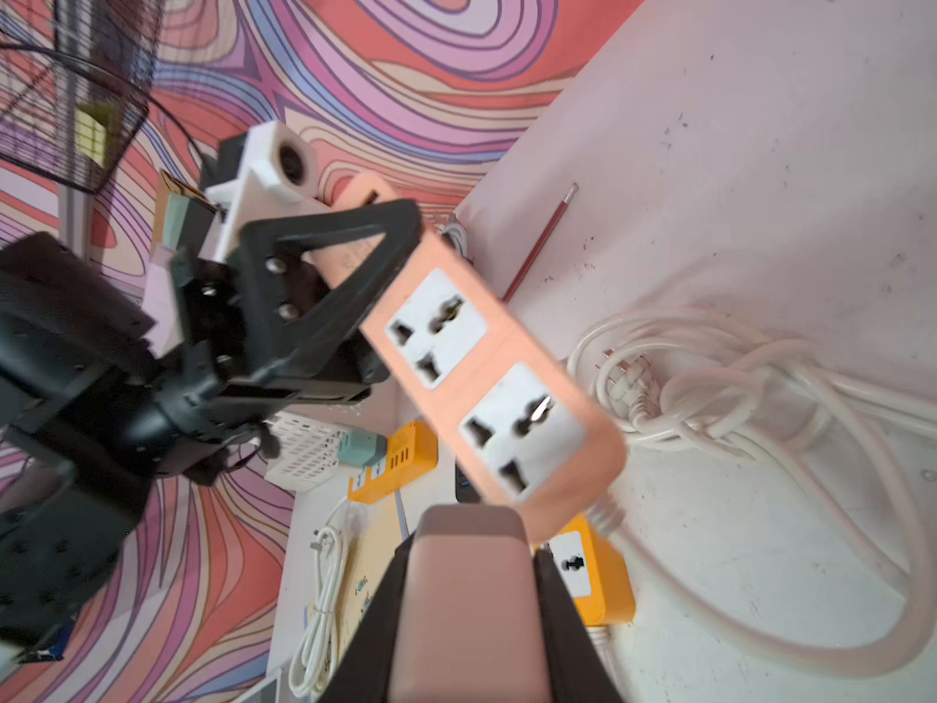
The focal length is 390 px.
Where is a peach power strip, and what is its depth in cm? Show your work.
Position in the image: (532, 437)
Opposite edges: (389, 287), (589, 505)
Span in pixels = √((589 - 389)² + (505 - 287)²) = 296 px
Real span ≈ 10.8 cm
Distance = focal length · real span / span in pixels = 390 · 10.8 / 296 = 14.2 cm
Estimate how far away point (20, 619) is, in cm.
18.7
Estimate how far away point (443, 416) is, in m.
0.15
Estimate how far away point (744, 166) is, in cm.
27.8
